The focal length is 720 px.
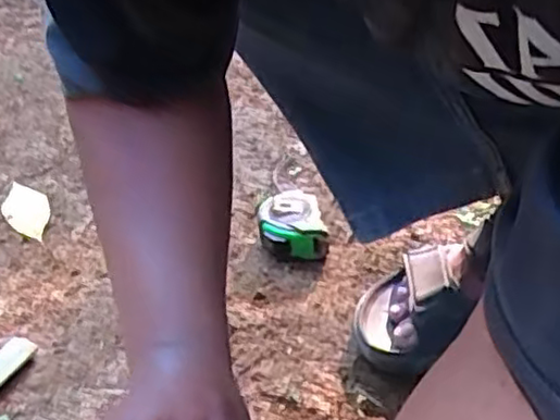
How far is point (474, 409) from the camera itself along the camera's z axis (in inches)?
10.13

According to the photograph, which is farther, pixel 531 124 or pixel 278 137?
pixel 278 137

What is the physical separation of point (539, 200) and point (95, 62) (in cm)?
26.5

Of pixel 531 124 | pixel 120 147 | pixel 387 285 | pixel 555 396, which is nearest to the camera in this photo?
pixel 555 396

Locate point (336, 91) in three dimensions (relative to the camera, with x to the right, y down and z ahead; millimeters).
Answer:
(44, -91, 559)

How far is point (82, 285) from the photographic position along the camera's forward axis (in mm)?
722

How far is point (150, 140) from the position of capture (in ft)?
1.382

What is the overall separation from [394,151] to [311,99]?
0.077 m

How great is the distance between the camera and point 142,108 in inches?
16.25

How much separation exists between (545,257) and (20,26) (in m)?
1.308

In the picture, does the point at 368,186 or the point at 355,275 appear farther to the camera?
the point at 355,275

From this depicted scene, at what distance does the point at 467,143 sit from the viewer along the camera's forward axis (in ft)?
1.841

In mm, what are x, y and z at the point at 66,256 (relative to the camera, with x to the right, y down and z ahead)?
(-226, 49, 767)

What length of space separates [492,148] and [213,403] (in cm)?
30.7

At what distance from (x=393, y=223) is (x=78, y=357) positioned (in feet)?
0.981

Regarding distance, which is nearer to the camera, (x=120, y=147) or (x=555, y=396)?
(x=555, y=396)

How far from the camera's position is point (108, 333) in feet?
2.143

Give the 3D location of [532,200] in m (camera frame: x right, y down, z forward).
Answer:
(0.071, -0.003, 0.203)

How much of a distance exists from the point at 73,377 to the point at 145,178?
0.270 m

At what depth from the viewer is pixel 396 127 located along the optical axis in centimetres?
56.4

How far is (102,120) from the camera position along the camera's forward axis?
1.386ft

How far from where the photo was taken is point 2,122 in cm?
104.0

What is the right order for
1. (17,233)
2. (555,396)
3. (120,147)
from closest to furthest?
(555,396) < (120,147) < (17,233)
